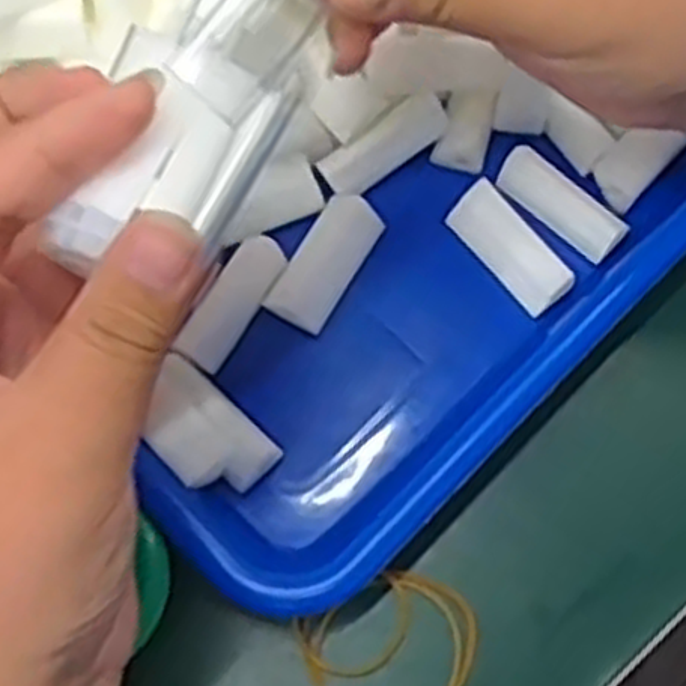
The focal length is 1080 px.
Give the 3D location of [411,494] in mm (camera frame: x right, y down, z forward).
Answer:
(22, 47, 337)

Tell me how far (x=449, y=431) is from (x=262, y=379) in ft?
0.20

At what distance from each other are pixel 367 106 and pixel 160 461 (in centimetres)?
13.5

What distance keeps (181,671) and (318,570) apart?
50mm

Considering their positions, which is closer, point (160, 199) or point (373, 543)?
point (160, 199)

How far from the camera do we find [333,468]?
13.37 inches

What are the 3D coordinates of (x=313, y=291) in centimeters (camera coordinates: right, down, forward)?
(-0.9, -1.7, 35.3)

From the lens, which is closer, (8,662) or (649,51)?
(8,662)

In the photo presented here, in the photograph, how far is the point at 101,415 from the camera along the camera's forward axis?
0.732 ft

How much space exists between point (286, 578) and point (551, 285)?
0.408ft

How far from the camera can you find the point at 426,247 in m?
0.36

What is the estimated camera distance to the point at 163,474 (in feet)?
1.04

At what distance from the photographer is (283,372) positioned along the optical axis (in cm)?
35.0

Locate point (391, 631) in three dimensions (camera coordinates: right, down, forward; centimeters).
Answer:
(1.5, 8.6, 32.4)

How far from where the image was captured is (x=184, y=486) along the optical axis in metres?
0.32

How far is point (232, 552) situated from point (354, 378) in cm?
7.2

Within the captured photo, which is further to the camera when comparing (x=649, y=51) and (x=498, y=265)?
(x=498, y=265)

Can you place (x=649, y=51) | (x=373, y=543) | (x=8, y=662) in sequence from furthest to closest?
(x=373, y=543), (x=649, y=51), (x=8, y=662)

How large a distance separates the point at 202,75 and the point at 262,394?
0.423ft

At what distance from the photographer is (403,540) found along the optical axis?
33.0cm

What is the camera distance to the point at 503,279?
0.36 metres

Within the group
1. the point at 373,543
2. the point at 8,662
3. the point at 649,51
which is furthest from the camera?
the point at 373,543

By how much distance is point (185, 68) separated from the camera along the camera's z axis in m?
0.24
